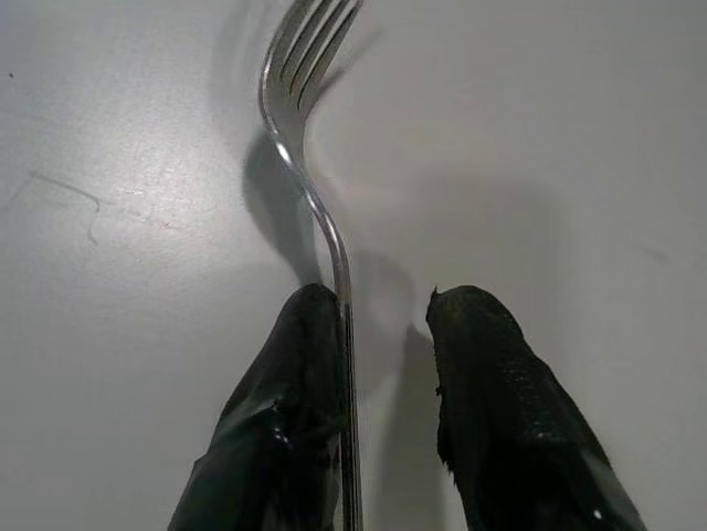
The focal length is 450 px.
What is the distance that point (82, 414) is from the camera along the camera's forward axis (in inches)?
3.52

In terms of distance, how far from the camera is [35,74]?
0.329ft

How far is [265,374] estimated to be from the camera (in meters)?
0.07

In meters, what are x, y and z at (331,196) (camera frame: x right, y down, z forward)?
(-0.006, -0.016, 0.114)

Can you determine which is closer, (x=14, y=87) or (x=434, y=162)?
(x=14, y=87)

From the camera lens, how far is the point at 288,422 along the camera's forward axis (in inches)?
2.52

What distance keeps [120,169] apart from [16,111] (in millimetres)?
24

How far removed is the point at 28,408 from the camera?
8.7cm

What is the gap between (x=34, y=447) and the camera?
0.283 feet

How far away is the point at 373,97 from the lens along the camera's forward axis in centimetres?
12.4

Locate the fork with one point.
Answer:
(289, 115)

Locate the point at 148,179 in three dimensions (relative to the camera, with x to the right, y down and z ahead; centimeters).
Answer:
(-4.8, -1.9, 10.3)

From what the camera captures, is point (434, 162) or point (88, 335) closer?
point (88, 335)

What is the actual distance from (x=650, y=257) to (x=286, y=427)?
133 mm

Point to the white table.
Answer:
(574, 132)

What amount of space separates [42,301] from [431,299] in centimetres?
8.5

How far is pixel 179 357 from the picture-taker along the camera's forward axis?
96 millimetres

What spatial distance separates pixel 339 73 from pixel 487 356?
0.09 meters
